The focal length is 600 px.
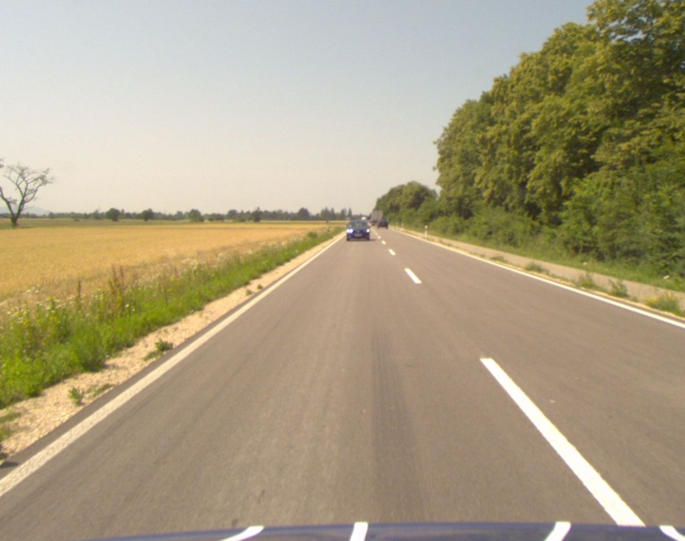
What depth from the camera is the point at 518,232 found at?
1394 inches

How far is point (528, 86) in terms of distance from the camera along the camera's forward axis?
125ft

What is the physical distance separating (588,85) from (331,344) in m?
27.4

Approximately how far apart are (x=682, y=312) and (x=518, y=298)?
10.6ft

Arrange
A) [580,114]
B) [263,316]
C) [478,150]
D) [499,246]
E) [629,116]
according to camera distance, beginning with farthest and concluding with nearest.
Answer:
1. [478,150]
2. [499,246]
3. [580,114]
4. [629,116]
5. [263,316]

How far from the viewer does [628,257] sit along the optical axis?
21.8 m

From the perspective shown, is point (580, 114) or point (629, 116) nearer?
point (629, 116)

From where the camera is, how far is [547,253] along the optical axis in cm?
2915

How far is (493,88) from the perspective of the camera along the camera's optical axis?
4546cm

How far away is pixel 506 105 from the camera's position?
45018 millimetres

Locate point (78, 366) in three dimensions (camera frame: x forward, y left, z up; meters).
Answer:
(6.92, 2.93, -1.05)

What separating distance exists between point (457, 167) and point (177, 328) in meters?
54.5

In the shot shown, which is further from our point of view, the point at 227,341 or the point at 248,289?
the point at 248,289

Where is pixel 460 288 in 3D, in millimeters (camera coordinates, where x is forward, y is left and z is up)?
(14080, -2848, -408)

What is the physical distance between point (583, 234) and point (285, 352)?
2129 centimetres

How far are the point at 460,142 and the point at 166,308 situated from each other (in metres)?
57.4

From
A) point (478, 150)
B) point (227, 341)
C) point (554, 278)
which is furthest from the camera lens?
point (478, 150)

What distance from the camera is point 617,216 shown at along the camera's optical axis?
21.3m

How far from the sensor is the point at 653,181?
1985cm

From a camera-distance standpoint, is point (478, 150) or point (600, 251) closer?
point (600, 251)

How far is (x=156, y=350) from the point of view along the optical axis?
8571 mm

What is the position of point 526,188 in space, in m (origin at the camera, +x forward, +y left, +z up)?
(38.04, -12.09, 5.36)

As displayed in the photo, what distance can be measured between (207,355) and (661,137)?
74.6 feet
